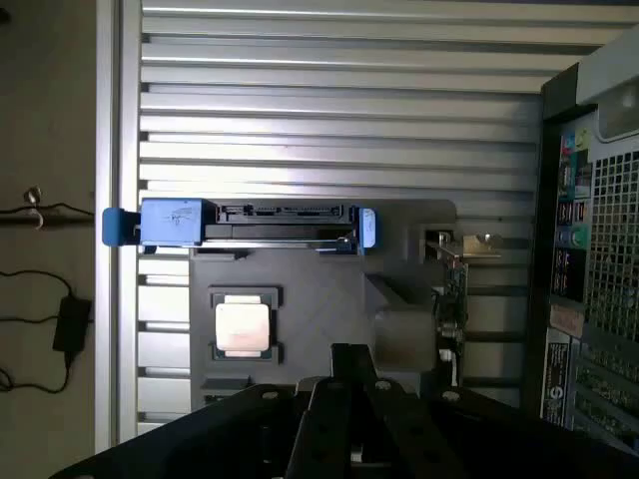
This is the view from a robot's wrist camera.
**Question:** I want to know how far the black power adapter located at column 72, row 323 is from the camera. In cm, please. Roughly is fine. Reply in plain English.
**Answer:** Its depth is about 116 centimeters.

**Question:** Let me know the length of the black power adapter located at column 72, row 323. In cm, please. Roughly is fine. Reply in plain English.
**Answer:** It's about 21 centimeters long.

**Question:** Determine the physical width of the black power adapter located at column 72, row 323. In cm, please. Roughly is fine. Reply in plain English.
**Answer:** Close to 9 centimeters.

